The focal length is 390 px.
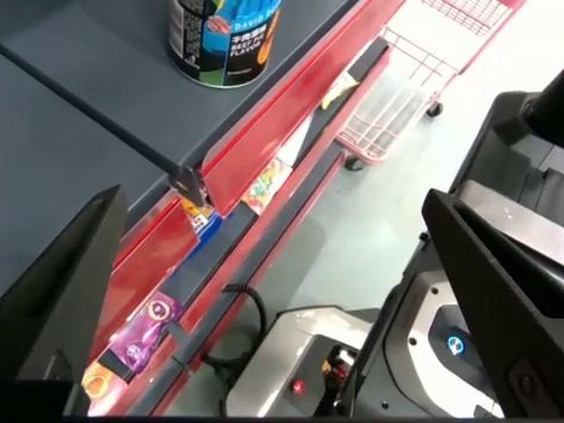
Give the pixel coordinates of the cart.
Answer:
[403, 71]

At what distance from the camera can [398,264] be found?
4.277 ft

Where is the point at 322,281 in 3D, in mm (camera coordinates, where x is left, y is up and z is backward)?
(-122, -215, -1199)

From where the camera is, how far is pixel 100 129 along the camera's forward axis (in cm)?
21.0

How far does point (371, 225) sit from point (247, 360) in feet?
2.202

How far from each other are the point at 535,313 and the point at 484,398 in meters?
0.321

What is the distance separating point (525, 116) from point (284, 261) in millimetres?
795

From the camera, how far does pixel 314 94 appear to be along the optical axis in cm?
30.6

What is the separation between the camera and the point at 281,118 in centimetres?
27.4

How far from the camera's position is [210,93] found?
24.0cm

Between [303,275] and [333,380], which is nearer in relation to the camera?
[333,380]

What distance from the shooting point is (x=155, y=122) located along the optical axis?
220 millimetres

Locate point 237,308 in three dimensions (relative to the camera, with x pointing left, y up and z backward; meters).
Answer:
(0.115, -0.253, -0.999)

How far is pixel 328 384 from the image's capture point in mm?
842

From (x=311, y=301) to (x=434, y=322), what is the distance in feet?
2.611

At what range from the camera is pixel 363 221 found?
1.349m

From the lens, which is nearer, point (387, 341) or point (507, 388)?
point (507, 388)

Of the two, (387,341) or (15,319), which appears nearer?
(15,319)
